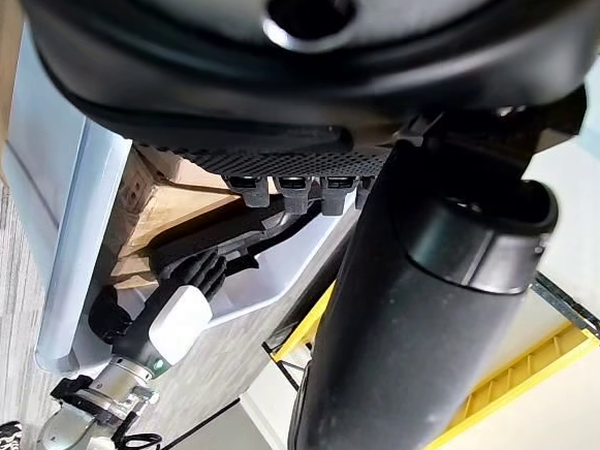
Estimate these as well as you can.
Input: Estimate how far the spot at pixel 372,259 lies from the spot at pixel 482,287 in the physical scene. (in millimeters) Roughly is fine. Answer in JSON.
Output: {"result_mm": 23}
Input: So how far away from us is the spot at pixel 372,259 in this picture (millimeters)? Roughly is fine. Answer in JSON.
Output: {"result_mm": 69}
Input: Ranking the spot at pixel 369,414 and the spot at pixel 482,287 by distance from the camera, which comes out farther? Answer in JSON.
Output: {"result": "spot at pixel 369,414"}
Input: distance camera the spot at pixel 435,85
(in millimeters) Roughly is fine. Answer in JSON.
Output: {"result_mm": 50}
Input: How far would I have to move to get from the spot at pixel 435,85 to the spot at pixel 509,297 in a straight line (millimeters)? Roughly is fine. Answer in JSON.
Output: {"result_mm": 46}
